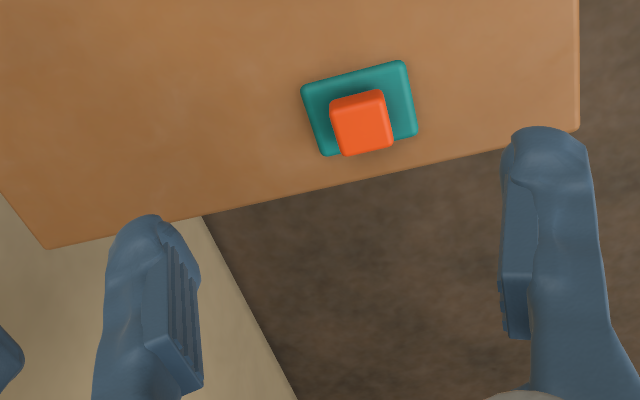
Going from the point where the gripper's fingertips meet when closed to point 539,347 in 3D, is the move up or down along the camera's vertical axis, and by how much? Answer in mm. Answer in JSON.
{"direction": "down", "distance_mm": 18}

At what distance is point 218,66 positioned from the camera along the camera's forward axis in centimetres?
47.6

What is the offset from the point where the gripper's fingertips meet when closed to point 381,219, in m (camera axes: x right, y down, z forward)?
(0.178, 0.055, 1.430)

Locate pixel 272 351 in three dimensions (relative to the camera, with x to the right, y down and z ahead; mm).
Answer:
(-173, 553, 1918)

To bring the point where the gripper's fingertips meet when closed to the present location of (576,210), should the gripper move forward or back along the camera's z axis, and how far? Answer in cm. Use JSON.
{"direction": "back", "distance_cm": 3.2}

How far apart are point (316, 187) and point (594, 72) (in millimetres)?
1030

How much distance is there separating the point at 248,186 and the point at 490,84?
0.258 m

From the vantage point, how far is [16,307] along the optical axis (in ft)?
2.673

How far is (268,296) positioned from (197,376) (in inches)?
66.30

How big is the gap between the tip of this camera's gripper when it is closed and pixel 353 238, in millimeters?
1482

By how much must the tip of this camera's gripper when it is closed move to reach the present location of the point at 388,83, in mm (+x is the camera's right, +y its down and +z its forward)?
(58, -107, 350)

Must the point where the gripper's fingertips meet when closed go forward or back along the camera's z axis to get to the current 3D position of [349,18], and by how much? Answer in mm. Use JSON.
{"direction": "forward", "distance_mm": 325}

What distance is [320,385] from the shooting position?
2.028 m

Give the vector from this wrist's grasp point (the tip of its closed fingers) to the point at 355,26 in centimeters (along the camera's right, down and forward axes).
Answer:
(2.7, -15.1, 32.9)

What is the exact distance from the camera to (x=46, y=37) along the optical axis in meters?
0.465

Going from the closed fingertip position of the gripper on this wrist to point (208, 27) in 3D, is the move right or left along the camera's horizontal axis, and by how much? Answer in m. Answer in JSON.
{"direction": "left", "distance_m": 0.101}

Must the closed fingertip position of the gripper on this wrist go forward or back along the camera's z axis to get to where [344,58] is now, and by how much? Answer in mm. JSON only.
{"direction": "forward", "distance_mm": 345}

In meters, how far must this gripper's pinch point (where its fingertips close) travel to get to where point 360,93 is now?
0.360

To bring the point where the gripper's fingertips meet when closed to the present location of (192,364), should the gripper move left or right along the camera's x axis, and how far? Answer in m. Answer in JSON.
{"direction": "left", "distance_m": 0.028}

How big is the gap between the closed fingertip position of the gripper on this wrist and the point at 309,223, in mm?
1448
